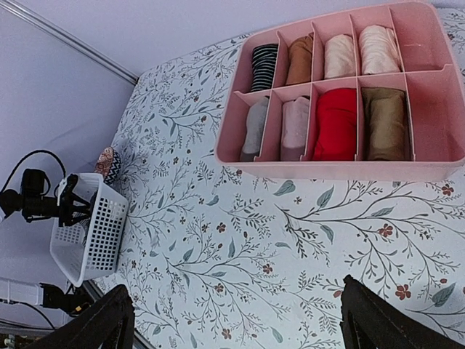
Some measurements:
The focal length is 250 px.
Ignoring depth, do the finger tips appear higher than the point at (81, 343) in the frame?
yes
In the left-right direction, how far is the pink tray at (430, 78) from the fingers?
right: 22.1 cm
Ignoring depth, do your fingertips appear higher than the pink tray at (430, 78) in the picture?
no
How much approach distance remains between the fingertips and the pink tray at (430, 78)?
16.7 cm
